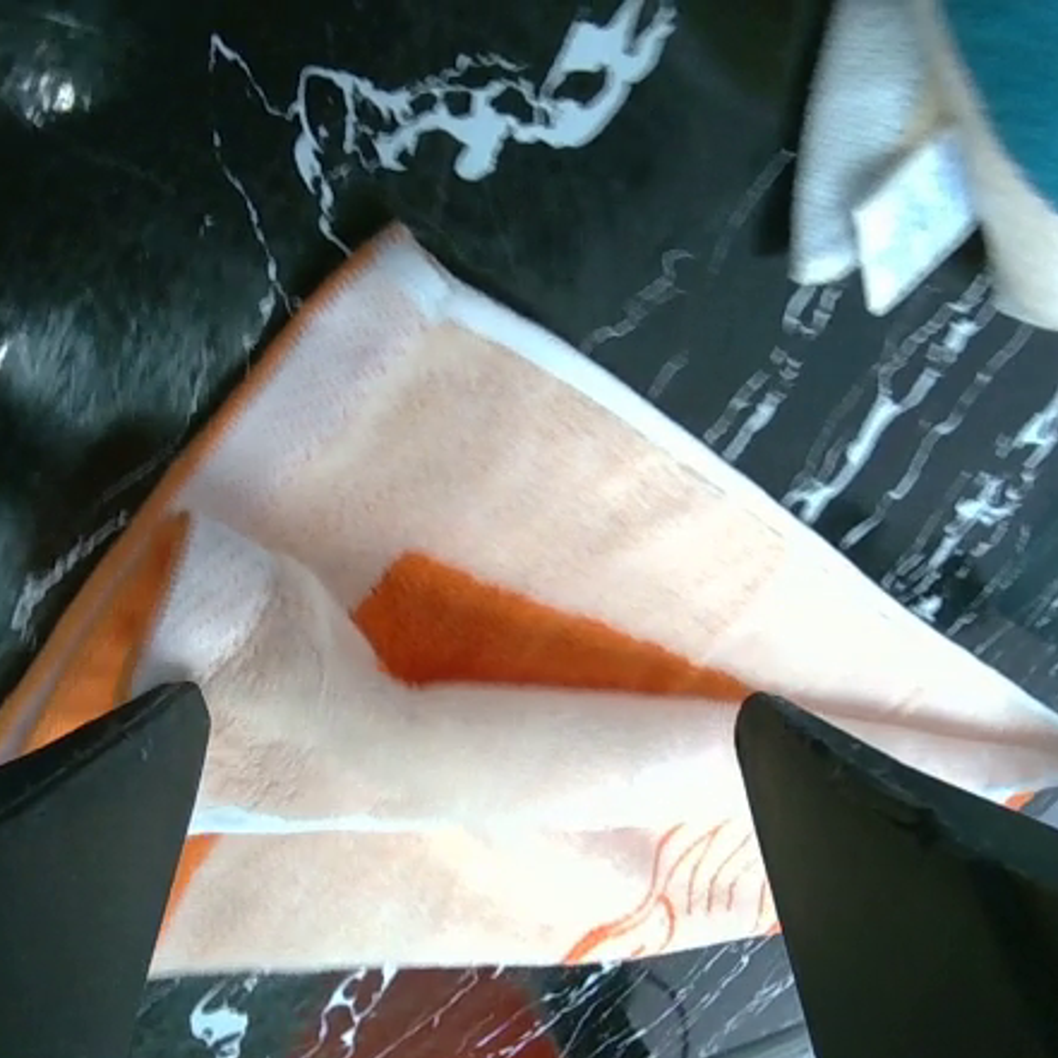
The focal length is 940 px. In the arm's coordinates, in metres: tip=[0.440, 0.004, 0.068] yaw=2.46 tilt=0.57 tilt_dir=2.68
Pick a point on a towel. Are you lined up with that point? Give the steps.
Towel: at (473, 605)
Spot straight below the gripper: (340, 540)
Offset right in the picture ≈ 0.030 m
Offset up in the picture ≈ -0.032 m
Picture right, in the arm's axes = (cos(yaw), sin(yaw)) = (cos(2.46), sin(2.46)) = (-0.777, 0.630)
Picture up, in the arm's axes = (-sin(yaw), cos(yaw)) = (-0.630, -0.777)
Move = offset right × picture right + offset up × picture up = 0.030 × (-0.777, 0.630) + (-0.032) × (-0.630, -0.777) = (-0.003, 0.044) m
Target = tip + move = (0.440, 0.004) + (-0.003, 0.044) = (0.437, 0.048) m
Distance to move = √((-0.003)² + 0.044²) = 0.044 m
Lined up (within 0.02 m)? 0.044 ≥ 0.02, so no
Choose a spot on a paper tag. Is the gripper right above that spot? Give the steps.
Paper tag: at (917, 217)
Spot straight below the gripper: (340, 540)
Offset right in the picture ≈ 0.128 m
Offset up in the picture ≈ 0.042 m
Picture right, in the arm's axes = (cos(yaw), sin(yaw)) = (cos(2.46), sin(2.46)) = (-0.777, 0.630)
Picture up, in the arm's axes = (-sin(yaw), cos(yaw)) = (-0.630, -0.777)
Move = offset right × picture right + offset up × picture up = 0.128 × (-0.777, 0.630) + 0.042 × (-0.630, -0.777) = (-0.126, 0.048) m
Target = tip + move = (0.440, 0.004) + (-0.126, 0.048) = (0.314, 0.052) m
Distance to move = √((-0.126)² + 0.048²) = 0.135 m
Lined up (within 0.02 m)? 0.135 ≥ 0.02, so no
